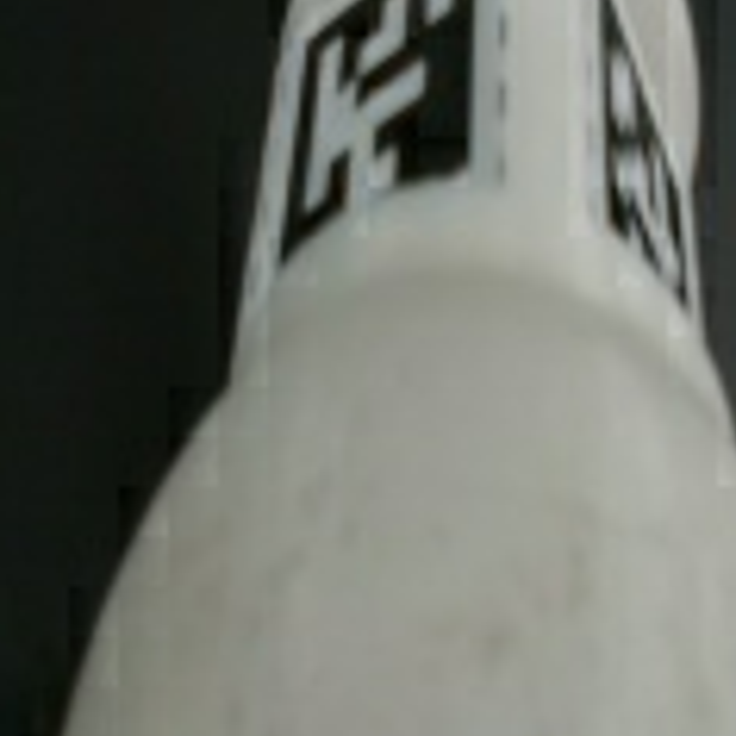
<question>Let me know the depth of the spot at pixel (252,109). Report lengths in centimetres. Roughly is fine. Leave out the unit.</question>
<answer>19</answer>
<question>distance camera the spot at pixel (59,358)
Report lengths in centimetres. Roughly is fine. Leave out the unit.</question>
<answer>17</answer>
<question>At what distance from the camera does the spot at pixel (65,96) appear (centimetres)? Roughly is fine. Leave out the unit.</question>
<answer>18</answer>
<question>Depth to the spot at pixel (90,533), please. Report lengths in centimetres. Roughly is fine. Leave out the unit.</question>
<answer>17</answer>
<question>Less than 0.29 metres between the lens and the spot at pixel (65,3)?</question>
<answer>yep</answer>
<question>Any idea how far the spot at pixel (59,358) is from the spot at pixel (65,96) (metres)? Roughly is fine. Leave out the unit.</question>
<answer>0.03</answer>
